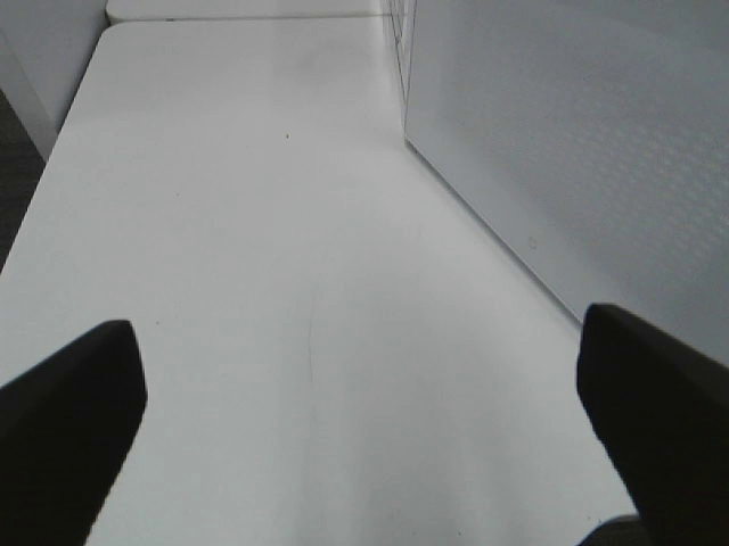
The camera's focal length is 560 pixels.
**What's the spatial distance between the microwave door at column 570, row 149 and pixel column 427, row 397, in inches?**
About 7.6 inches.

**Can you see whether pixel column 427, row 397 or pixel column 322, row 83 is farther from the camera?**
I think pixel column 322, row 83.

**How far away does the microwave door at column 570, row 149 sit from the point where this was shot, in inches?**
That's 14.1 inches.

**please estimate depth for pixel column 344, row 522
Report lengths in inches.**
Somewhere near 13.7 inches.

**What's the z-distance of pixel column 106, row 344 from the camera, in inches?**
It's 4.2 inches away.

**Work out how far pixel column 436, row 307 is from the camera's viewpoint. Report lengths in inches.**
Roughly 17.5 inches from the viewpoint.

